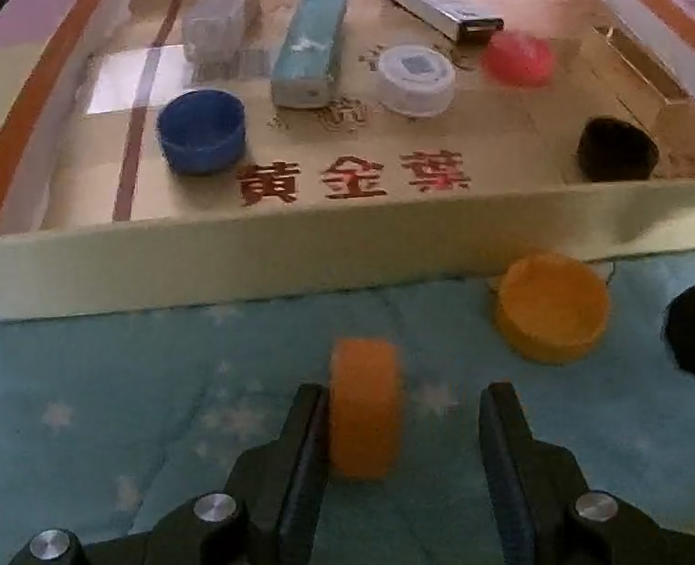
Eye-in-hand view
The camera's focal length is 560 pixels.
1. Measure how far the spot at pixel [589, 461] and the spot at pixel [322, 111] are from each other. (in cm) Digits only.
14.7
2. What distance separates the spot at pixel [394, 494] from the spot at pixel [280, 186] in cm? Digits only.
10.1
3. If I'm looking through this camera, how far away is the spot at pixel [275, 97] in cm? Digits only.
19.2
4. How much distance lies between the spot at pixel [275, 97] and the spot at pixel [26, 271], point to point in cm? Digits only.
10.7
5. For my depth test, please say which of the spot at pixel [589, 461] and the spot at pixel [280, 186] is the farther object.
spot at pixel [280, 186]
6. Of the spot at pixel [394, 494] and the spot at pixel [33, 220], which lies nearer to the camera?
spot at pixel [394, 494]
